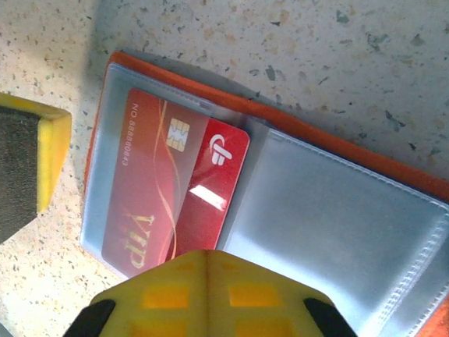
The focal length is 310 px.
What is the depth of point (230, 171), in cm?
11.2
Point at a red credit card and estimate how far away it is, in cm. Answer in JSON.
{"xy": [224, 146], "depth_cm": 11.2}
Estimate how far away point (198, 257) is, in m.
0.083
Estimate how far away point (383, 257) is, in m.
0.093
